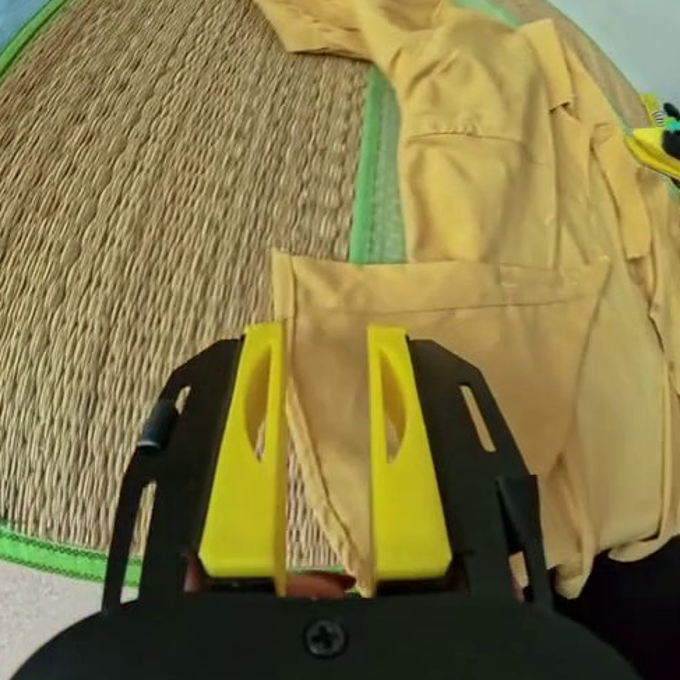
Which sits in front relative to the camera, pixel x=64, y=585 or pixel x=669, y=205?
pixel x=64, y=585
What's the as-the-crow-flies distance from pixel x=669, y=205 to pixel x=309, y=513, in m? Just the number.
1.007
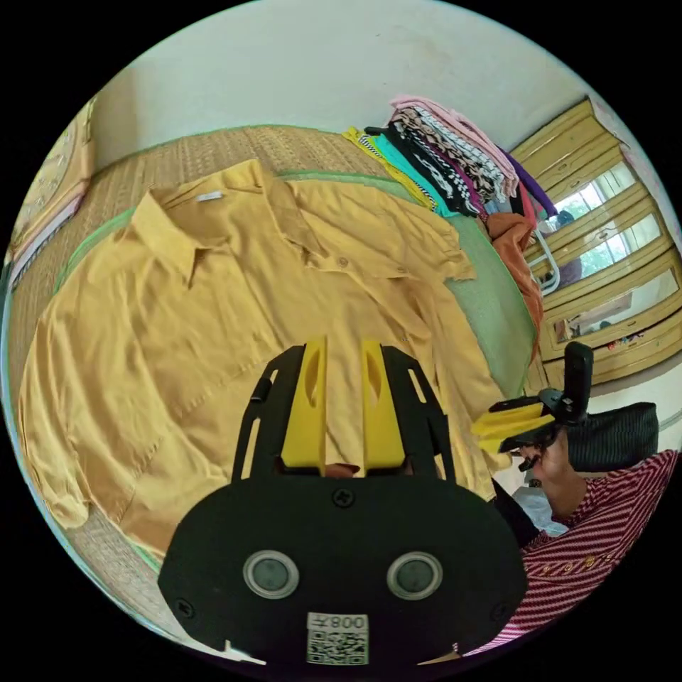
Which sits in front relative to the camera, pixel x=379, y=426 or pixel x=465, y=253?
pixel x=379, y=426
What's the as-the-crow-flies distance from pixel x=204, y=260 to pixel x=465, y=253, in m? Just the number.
0.720
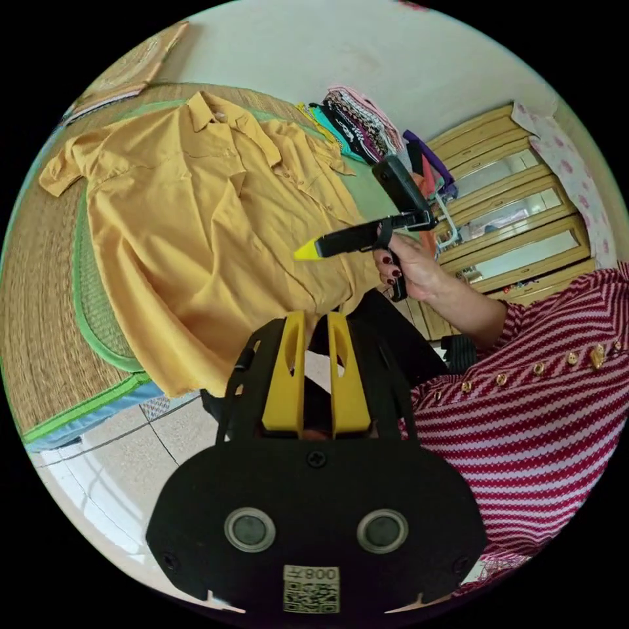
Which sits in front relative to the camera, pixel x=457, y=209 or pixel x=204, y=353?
pixel x=204, y=353
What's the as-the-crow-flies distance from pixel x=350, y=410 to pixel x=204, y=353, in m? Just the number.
0.218
